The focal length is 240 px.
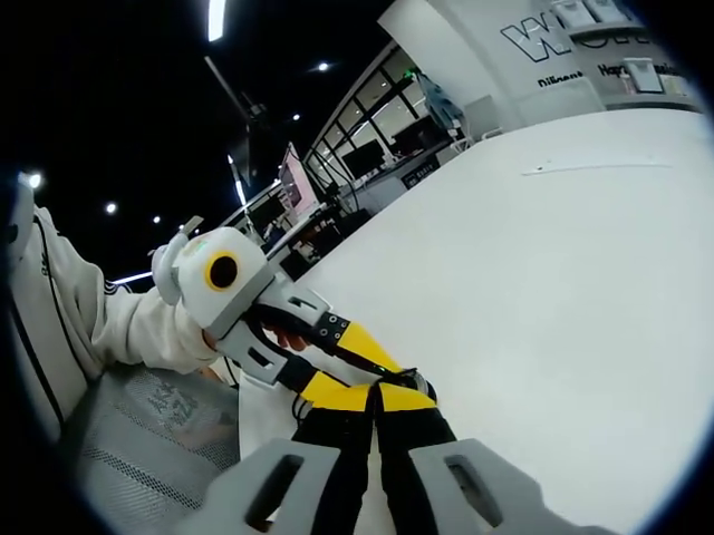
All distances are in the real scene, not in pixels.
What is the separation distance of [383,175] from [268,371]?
90.41 inches

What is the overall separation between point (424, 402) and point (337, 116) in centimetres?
529.3

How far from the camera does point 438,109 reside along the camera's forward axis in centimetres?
187.8

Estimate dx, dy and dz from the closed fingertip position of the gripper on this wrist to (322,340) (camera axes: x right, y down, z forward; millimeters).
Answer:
(-35, -16, 29)

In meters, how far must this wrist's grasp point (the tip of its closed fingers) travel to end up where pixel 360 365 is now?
0.029

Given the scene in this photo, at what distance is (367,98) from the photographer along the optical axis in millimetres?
3414

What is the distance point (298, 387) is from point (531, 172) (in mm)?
448

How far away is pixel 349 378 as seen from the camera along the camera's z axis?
196 mm

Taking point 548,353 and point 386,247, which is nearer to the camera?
point 548,353

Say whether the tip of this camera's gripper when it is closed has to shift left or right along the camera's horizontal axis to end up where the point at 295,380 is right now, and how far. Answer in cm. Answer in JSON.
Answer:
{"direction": "left", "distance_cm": 5.2}

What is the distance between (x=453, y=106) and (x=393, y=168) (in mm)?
945

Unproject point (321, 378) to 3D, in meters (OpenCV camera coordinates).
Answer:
(-0.029, 0.066, 0.137)

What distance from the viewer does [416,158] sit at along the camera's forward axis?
2.021 m

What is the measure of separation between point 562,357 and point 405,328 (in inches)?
5.50

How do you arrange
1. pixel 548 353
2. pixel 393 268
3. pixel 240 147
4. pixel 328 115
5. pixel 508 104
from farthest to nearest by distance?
pixel 328 115
pixel 508 104
pixel 240 147
pixel 393 268
pixel 548 353

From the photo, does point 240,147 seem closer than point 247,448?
No

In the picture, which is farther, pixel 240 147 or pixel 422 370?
pixel 240 147

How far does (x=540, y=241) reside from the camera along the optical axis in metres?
0.182

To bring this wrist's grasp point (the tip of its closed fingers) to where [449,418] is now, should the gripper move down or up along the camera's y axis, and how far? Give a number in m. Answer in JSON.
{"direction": "down", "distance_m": 0.024}

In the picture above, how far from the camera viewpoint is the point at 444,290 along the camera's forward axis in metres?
0.222

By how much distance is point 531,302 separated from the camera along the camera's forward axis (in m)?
0.142

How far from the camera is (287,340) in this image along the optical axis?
207 millimetres

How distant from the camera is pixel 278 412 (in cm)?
20.5

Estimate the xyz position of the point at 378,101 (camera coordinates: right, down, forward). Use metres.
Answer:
(0.176, -2.994, 3.327)

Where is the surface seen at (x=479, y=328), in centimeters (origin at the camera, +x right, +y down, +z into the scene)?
(8.2, 4.1, 15.8)

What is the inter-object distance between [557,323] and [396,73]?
13.290 ft

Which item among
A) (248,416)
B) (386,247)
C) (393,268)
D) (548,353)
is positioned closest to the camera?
(548,353)
